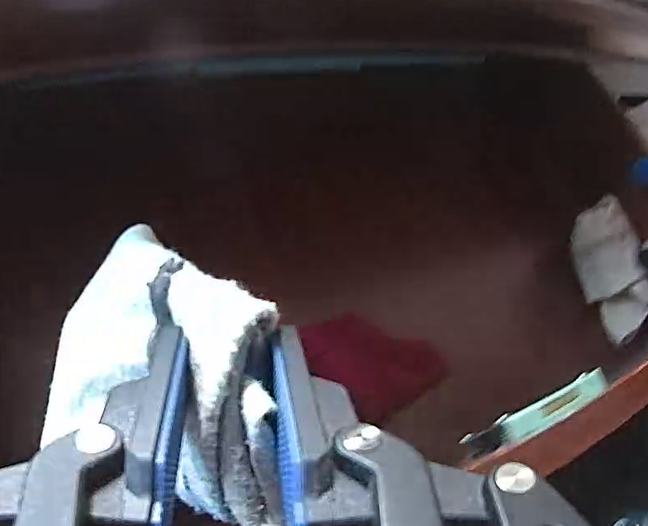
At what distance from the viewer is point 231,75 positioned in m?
0.332

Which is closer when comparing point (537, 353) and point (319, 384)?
point (319, 384)

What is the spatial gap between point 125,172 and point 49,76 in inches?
4.03

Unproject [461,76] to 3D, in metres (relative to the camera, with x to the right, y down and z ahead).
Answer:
(0.124, -0.156, 0.406)

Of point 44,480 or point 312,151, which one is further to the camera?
point 312,151

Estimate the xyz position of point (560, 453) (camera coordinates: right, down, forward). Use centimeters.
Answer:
(8.3, 6.5, 15.1)

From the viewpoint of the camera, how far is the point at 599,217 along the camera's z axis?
302mm

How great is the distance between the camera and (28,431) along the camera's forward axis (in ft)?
0.613

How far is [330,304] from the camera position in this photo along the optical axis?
0.869 ft

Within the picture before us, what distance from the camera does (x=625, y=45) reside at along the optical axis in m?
0.287

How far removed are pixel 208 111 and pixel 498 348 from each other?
0.231 m

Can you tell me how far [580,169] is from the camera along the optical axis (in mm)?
347

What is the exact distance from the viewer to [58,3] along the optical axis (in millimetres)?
138

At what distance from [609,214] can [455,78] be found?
0.180 meters

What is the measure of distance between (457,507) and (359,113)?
1.006 ft

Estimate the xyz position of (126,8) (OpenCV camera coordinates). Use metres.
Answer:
(-0.068, -0.090, 0.153)

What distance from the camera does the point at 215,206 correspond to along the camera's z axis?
0.277 m

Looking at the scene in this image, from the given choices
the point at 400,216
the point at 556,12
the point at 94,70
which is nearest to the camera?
the point at 94,70

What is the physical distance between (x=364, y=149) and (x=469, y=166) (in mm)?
80

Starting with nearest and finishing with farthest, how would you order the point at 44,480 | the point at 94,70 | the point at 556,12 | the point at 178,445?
the point at 44,480 → the point at 178,445 → the point at 94,70 → the point at 556,12

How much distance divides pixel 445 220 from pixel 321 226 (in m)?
0.084

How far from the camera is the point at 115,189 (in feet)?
0.865

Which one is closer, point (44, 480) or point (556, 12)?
point (44, 480)
